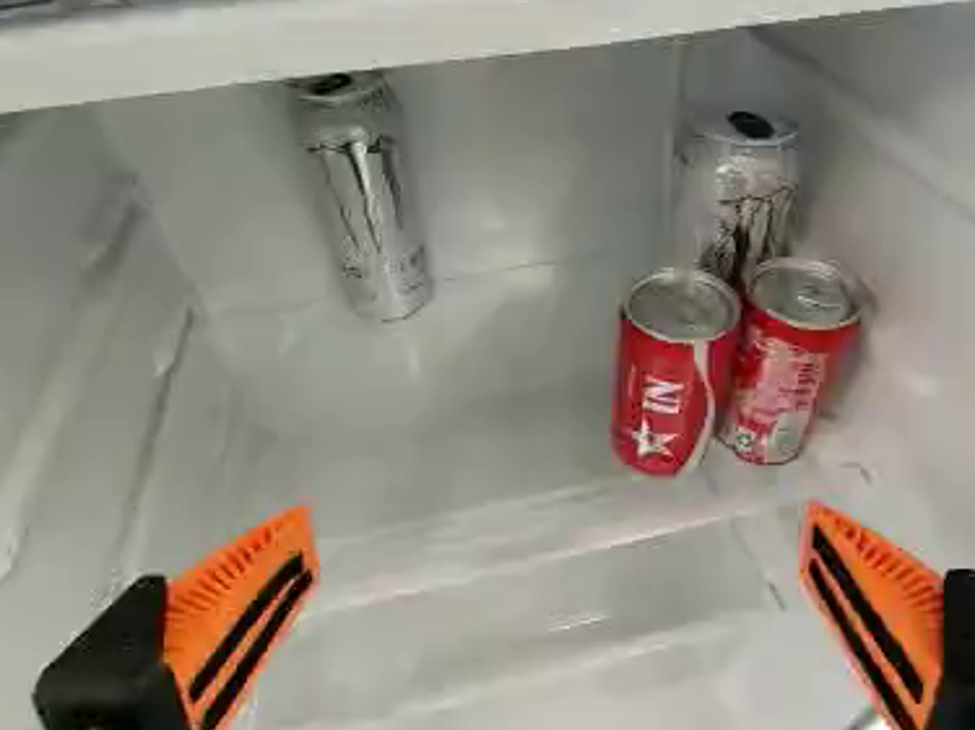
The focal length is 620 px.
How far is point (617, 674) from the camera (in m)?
0.623
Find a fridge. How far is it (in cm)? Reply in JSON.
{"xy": [45, 346], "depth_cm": 28.6}
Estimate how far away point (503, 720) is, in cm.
59.7
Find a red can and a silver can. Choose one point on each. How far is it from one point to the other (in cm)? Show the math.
Red can: pixel (679, 315), depth ~ 28.5 cm
Silver can: pixel (347, 113), depth ~ 33.7 cm
Gap in the image plane ~ 20.6 cm
Depth gap = 33.7 - 28.5 = 5.2 cm
Straight-line distance = sqrt(gap in the image plane**2 + depth gap**2) = sqrt(20.6**2 + 5.2**2) = 21.2 cm
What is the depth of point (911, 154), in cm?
26.2
